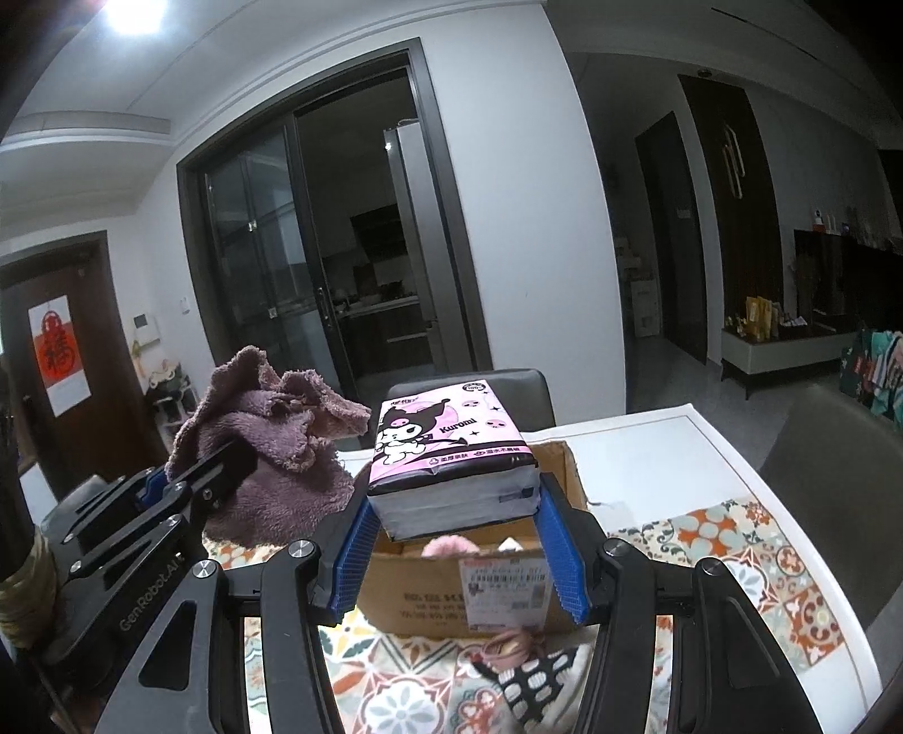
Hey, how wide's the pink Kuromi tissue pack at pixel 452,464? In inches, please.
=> I'd estimate 1.9 inches.
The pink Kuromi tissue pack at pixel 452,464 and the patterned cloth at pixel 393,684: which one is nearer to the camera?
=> Closer: the pink Kuromi tissue pack
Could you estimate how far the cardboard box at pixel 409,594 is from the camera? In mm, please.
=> Somewhere near 268 millimetres.
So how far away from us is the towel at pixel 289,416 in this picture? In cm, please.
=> 15.0 centimetres, roughly.
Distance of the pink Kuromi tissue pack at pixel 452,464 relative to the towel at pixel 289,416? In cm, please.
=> Looks like 9.5 centimetres.
